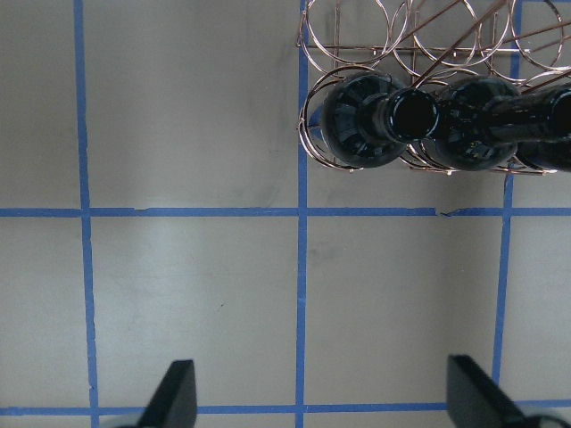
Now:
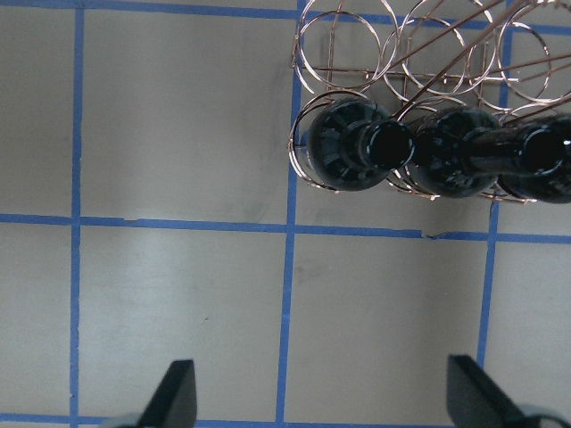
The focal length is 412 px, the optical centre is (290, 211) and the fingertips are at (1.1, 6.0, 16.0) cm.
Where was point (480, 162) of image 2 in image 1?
[501, 132]
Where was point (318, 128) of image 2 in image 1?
[331, 105]
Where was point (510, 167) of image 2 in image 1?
[537, 133]
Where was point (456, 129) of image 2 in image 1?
[474, 100]
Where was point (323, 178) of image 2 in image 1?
[337, 156]
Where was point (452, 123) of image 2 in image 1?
[470, 93]
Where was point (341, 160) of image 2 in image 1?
[358, 135]
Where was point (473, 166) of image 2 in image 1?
[493, 136]
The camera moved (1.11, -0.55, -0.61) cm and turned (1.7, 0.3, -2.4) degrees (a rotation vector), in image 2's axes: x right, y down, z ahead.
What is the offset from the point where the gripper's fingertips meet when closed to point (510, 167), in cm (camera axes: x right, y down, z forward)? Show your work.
Same point in image 1: (537, 133)
Lens distortion: small
Corrected for the turn = (537, 133) rotated by (-1.7, -0.3, 2.4) degrees = (536, 156)
Parallax in x = 536 − 510 = 26 px
Pixels from centre = 536 − 290 = 246 px
Depth = (focal length × move right − pixels from centre × move ahead) ÷ parallax = (412 × 1.11 − 246 × (-0.61)) ÷ 26 = (457.32 − (-150.06)) ÷ 26 = 607.38 ÷ 26 = 23.4 cm
Right of the camera = (x − centre x) × depth ÷ focal length = (510 − 290) × 23.4 ÷ 412 = 12.5 cm
Down from the camera = (y − centre y) × depth ÷ focal length = (167 − 211) × 23.4 ÷ 412 = -2.5 cm
Offset = (right, down, depth) − fingertips = (12.5, -2.5, 23.4) − (1.1, 6.0, 16.0) = (11.4, -8.5, 7.4) cm
Between the fingers? no
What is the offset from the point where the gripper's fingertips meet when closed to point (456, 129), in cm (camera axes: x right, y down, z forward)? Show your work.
Same point in image 1: (474, 100)
Lens distortion: small
Corrected for the turn = (474, 100) rotated by (-1.7, -0.3, 2.4) degrees = (474, 121)
Parallax in x = 474 − 456 = 18 px
Pixels from centre = 474 − 290 = 184 px
Depth = (focal length × move right − pixels from centre × move ahead) ÷ parallax = (412 × 1.11 − 184 × (-0.61)) ÷ 18 = (457.32 − (-112.24)) ÷ 18 = 569.56 ÷ 18 = 31.6 cm
Right of the camera = (x − centre x) × depth ÷ focal length = (456 − 290) × 31.6 ÷ 412 = 12.7 cm
Down from the camera = (y − centre y) × depth ÷ focal length = (129 − 211) × 31.6 ÷ 412 = -6.3 cm
Offset = (right, down, depth) − fingertips = (12.7, -6.3, 31.6) − (1.1, 6.0, 16.0) = (11.6, -12.3, 15.6) cm
Between the fingers? no
